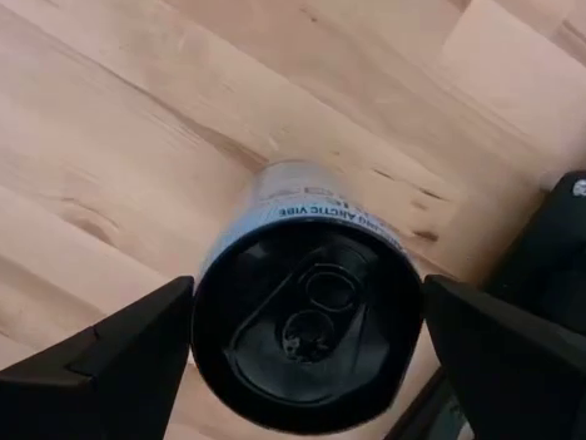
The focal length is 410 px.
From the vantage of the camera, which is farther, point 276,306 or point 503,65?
point 503,65

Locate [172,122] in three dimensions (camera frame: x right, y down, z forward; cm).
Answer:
(-7.1, -5.7, 23.5)

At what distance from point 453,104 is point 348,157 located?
67 millimetres

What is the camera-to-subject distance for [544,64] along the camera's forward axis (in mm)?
234

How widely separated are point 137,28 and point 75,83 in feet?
0.157

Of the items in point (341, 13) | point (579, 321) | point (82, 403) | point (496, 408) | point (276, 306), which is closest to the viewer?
point (82, 403)

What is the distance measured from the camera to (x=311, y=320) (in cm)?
10.4

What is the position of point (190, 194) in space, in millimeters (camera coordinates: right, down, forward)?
(-62, -15, 244)

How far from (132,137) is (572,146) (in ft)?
0.851

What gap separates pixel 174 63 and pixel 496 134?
19.1cm

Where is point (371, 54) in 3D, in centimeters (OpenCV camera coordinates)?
(4.4, -9.3, 23.1)

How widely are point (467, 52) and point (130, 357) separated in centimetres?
23.8

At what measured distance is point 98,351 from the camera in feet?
0.211

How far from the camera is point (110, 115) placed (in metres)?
0.234

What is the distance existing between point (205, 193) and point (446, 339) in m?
0.177

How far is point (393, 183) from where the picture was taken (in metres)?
0.246

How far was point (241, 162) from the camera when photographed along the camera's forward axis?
24.1 centimetres

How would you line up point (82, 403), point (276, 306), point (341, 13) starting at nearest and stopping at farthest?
point (82, 403)
point (276, 306)
point (341, 13)

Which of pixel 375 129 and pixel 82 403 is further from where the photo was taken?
pixel 375 129

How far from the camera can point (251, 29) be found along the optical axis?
0.742ft

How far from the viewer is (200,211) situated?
246 millimetres

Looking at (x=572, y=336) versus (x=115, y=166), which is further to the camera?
(x=115, y=166)

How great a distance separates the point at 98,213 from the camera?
0.245m
